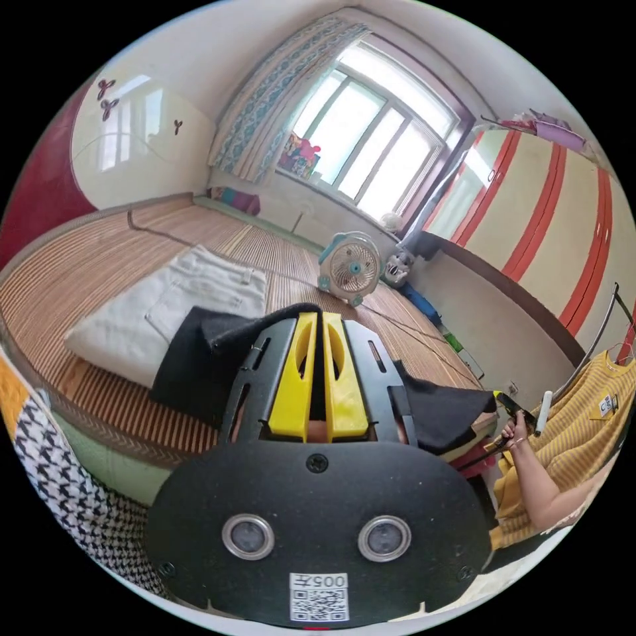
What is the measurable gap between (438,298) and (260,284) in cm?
205.3

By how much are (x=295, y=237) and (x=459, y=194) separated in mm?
1680

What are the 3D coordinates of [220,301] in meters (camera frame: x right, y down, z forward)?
(-0.213, -0.040, 0.357)

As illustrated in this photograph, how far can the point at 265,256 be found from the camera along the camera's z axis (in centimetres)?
95.6

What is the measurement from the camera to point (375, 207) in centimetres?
204.9

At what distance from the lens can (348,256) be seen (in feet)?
2.922

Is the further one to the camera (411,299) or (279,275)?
(411,299)

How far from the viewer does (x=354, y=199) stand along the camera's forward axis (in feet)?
6.371

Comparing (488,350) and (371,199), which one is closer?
(488,350)

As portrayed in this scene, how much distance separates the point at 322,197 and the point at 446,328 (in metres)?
1.857

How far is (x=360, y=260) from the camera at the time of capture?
908 millimetres

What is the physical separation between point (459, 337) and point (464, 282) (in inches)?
23.00

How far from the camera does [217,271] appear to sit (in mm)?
424

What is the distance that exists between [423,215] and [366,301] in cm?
129.9

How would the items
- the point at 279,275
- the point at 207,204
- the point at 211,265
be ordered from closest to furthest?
the point at 211,265, the point at 279,275, the point at 207,204

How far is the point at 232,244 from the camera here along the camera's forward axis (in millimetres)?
887

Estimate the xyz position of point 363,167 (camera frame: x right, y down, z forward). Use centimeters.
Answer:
(48.1, -178.7, 170.4)

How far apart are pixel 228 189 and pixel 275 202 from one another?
0.487m

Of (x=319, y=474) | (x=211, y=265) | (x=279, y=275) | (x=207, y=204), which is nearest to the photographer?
(x=319, y=474)

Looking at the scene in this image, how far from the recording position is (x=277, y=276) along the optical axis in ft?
2.689

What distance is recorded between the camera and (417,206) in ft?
6.110

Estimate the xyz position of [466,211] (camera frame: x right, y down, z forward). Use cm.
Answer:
(128.0, -97.0, 118.5)

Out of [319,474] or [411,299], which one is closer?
[319,474]
